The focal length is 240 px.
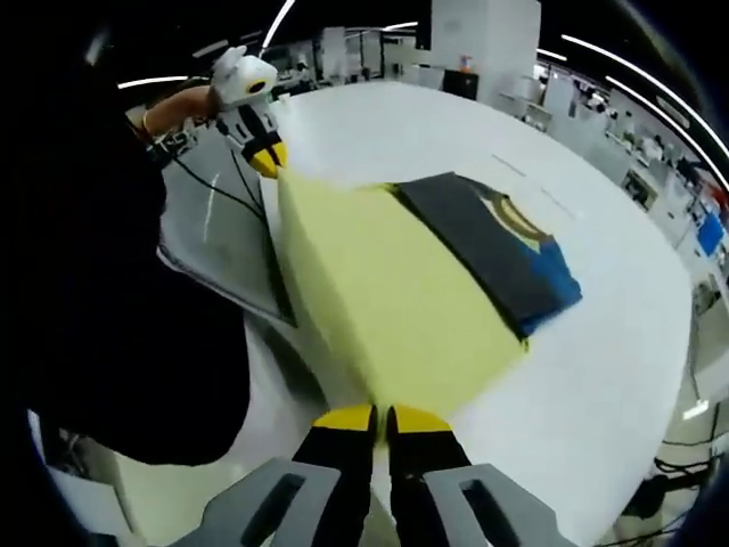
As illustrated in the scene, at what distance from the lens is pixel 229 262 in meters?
0.234

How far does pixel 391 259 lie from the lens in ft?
0.903

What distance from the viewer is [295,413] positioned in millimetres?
229

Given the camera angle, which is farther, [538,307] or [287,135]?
[287,135]

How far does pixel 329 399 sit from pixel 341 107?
3.642 feet

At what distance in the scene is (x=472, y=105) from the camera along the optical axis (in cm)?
90.6

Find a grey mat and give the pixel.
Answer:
[216, 239]

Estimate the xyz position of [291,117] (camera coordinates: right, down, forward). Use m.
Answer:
(-0.378, -0.760, 0.794)

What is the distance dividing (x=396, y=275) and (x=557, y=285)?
0.233m

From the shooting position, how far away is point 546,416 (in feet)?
0.627

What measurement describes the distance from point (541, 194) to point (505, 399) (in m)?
0.457

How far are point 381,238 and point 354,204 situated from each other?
8.1 centimetres

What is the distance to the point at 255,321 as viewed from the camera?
28.4 centimetres

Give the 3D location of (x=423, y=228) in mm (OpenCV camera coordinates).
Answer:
(63, -92, 329)

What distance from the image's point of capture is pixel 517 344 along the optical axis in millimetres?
235

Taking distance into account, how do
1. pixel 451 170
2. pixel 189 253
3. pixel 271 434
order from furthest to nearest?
pixel 451 170
pixel 271 434
pixel 189 253

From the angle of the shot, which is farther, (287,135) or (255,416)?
(287,135)

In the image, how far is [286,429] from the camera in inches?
8.60
